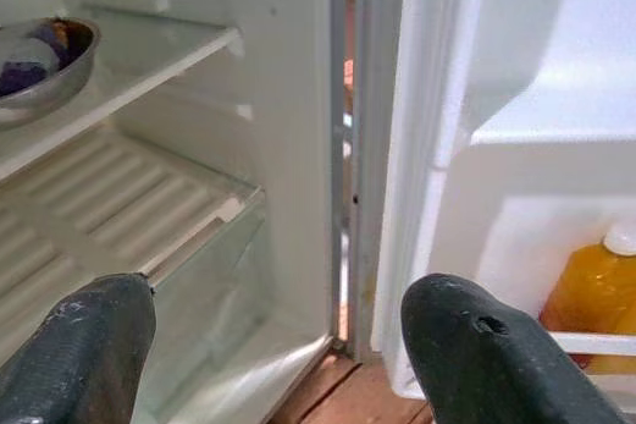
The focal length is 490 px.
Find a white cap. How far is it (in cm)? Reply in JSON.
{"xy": [618, 237], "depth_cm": 43.9}
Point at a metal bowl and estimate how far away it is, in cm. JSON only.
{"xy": [16, 109], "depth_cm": 34.0}
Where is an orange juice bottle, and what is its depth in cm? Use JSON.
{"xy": [593, 292], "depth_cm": 47.5}
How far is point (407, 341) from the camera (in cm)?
10.2
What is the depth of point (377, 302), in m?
0.58
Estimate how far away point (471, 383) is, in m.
0.07
